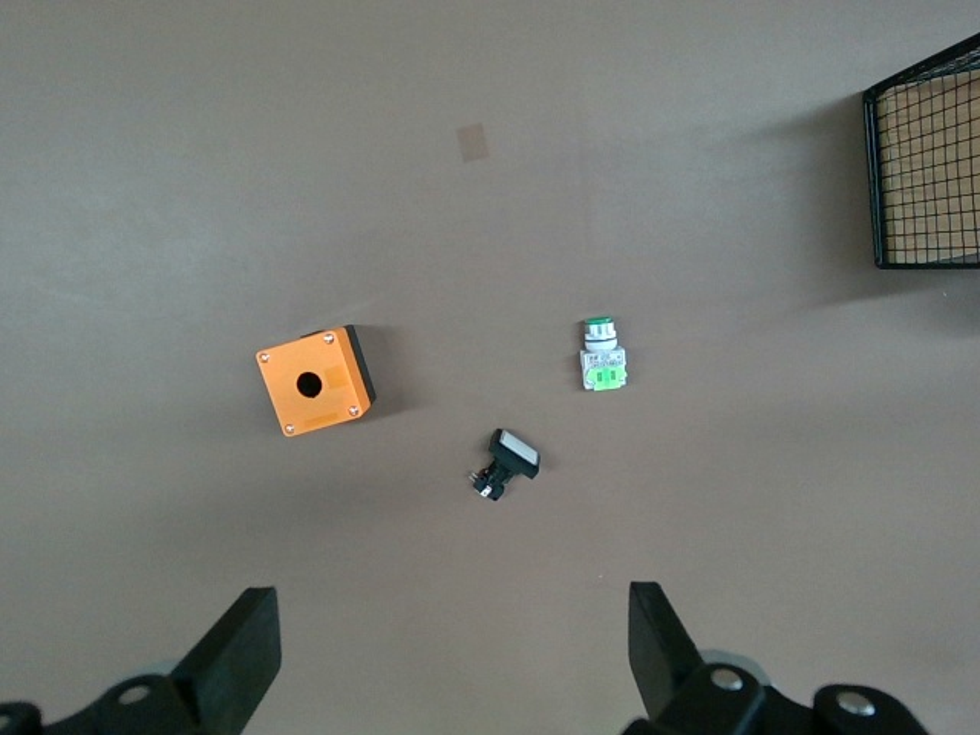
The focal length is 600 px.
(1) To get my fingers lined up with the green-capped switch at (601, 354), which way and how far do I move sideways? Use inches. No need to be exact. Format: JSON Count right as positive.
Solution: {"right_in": 4}
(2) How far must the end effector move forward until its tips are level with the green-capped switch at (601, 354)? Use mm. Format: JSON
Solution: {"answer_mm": 369}
